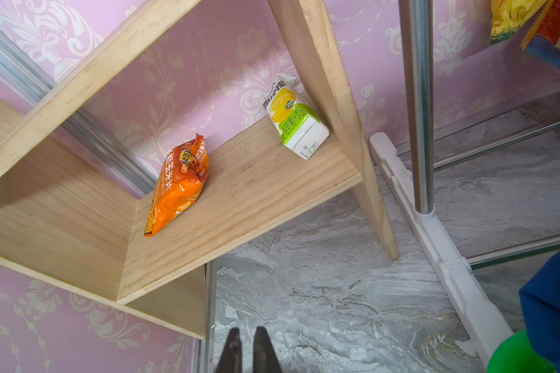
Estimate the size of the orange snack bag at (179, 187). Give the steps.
Actual span ≈ 14.5 cm
Edge pixels: (167, 223), (197, 134)
Span in pixels = sqrt((197 - 167)^2 + (223 - 134)^2) = 94 px
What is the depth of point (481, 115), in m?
0.475
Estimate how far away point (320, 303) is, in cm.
42.7
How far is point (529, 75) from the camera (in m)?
0.449
